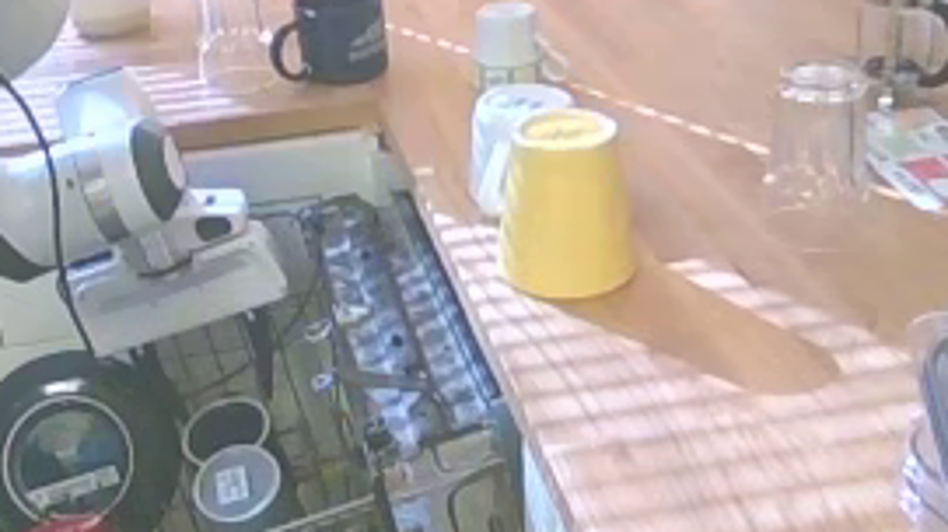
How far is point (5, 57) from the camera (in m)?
0.951
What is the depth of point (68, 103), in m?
1.167
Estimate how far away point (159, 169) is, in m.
1.115
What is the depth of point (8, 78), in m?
0.972
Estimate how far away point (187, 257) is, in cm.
124.7
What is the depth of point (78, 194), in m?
1.099
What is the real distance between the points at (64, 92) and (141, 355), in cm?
27.1
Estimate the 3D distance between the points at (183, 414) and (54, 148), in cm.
32.3
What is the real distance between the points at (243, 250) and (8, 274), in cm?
21.9
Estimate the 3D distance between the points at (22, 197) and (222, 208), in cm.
19.4
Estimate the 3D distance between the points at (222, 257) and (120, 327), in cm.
11.8
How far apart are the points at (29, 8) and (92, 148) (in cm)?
20.4
